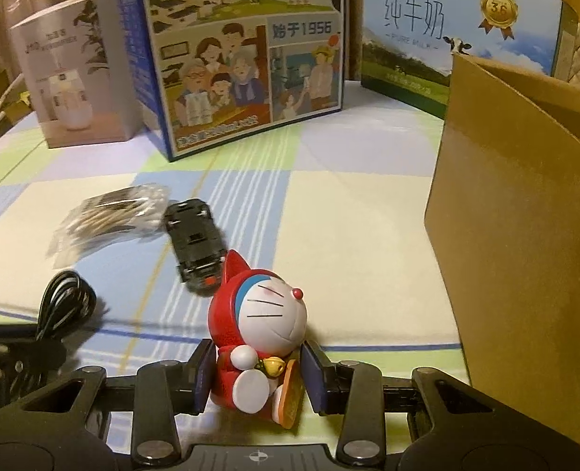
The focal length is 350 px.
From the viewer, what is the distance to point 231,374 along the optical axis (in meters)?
0.12

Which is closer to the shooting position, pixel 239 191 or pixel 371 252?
pixel 371 252

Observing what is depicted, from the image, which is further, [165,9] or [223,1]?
[223,1]

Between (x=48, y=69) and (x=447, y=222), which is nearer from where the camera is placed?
(x=447, y=222)

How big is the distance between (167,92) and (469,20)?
13.31 inches

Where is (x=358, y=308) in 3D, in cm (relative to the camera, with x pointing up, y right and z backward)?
(-4.2, 4.0, -20.0)

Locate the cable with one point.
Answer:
(65, 300)

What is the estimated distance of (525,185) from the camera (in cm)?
11.6

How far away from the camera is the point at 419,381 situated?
0.269ft

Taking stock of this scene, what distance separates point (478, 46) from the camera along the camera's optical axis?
0.32m

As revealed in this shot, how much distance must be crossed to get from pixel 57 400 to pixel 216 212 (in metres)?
0.21

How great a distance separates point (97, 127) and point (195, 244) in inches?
10.21

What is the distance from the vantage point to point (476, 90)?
15.2 centimetres

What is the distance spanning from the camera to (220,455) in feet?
0.17

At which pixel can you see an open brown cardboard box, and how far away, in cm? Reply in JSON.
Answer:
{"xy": [541, 268], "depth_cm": 10.5}

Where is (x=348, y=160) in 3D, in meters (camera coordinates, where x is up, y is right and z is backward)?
(0.070, 0.056, -0.325)

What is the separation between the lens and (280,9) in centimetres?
29.5

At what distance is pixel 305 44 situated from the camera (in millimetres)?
334

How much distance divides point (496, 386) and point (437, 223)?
0.394 feet
